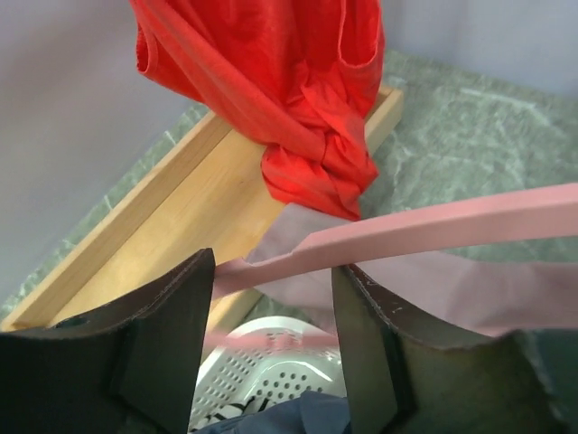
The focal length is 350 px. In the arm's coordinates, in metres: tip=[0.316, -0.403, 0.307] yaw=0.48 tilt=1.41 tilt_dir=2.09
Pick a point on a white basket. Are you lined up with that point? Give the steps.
White basket: pixel (233, 375)
Where the gripper would land, going straight down: (333, 362)
Offset right in the picture ~ -0.103 m
Offset up in the picture ~ -0.018 m
Picture right, in the arm's axes = (cos(yaw), sin(yaw)) = (cos(0.48), sin(0.48)) = (0.887, 0.462)
Picture up, in the arm's axes = (-sin(yaw), cos(yaw)) = (-0.462, 0.887)
Move = offset right * picture right + offset up * picture up = -0.103 * (0.887, 0.462) + (-0.018) * (-0.462, 0.887) = (-0.083, -0.064) m
Goal = tip + move = (0.316, -0.403) + (-0.083, -0.064) = (0.233, -0.467) m
Length of the move = sqrt((-0.083)**2 + (-0.064)**2) = 0.105 m
Lined up (within 0.02 m)? 0.105 >= 0.02, so no
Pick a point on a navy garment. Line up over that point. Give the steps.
Navy garment: pixel (313, 413)
Where the gripper would land, going straight down: (333, 362)
Offset right in the picture ~ -0.008 m
Offset up in the picture ~ -0.054 m
Picture right, in the arm's axes = (cos(yaw), sin(yaw)) = (cos(0.48), sin(0.48)) = (0.887, 0.462)
Picture up, in the arm's axes = (-sin(yaw), cos(yaw)) = (-0.462, 0.887)
Move = offset right * picture right + offset up * picture up = -0.008 * (0.887, 0.462) + (-0.054) * (-0.462, 0.887) = (0.018, -0.052) m
Goal = tip + move = (0.316, -0.403) + (0.018, -0.052) = (0.334, -0.455) m
Length of the move = sqrt(0.018**2 + (-0.052)**2) = 0.055 m
Lined up already (within 0.02 m)? 0.055 >= 0.02, so no
